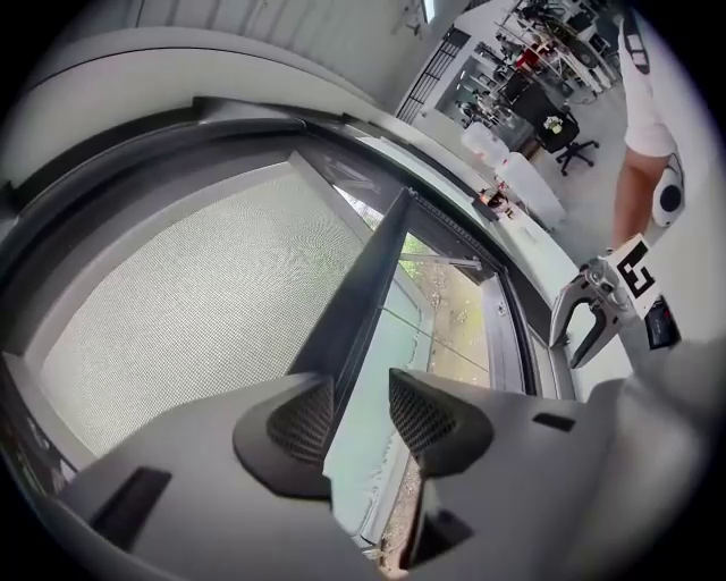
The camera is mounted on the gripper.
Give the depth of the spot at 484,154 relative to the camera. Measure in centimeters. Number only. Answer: 114.5
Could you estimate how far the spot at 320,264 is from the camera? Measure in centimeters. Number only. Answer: 41.9
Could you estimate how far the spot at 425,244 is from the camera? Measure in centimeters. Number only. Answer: 54.3
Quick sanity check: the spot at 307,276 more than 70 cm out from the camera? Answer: Nope
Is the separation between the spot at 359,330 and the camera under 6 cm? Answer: Nope
